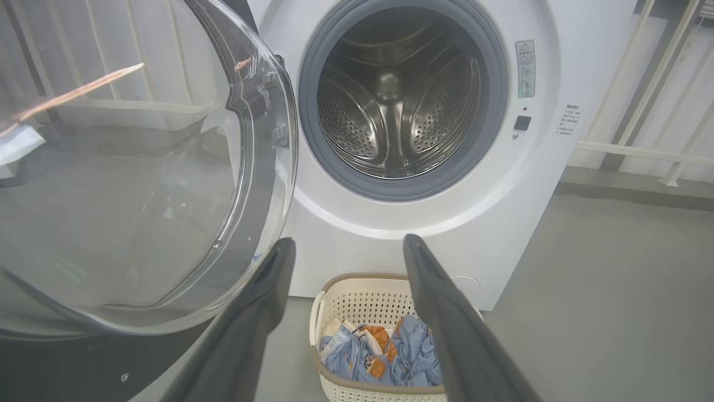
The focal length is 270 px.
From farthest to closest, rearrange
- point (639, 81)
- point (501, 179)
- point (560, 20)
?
point (639, 81) → point (501, 179) → point (560, 20)

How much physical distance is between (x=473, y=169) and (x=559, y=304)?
0.50m

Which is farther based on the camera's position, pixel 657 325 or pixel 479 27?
pixel 657 325

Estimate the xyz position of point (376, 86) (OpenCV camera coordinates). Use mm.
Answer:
(57, -283, 730)

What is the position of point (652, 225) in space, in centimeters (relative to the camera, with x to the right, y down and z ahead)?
(121.0, 12.5, 107.8)

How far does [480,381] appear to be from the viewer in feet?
0.21

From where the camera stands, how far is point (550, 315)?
0.66 metres

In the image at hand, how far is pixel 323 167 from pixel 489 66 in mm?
300

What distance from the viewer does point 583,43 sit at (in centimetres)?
36.3

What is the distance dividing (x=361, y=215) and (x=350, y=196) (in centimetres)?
4.7

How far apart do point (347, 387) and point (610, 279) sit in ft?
2.83

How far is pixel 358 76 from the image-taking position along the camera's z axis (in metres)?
0.71

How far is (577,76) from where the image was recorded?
38.4 cm

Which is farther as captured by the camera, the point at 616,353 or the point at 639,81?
the point at 639,81

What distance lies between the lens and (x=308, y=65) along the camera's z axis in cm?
40.4

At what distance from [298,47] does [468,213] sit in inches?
15.74

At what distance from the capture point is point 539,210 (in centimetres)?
49.3

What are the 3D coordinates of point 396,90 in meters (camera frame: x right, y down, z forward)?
(0.108, -0.270, 0.716)

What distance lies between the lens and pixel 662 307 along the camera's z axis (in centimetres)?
69.8

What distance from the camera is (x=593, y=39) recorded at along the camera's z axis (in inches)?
14.16

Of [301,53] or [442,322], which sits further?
[301,53]

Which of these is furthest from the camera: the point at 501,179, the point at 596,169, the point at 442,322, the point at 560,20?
the point at 596,169

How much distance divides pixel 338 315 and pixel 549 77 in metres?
0.56
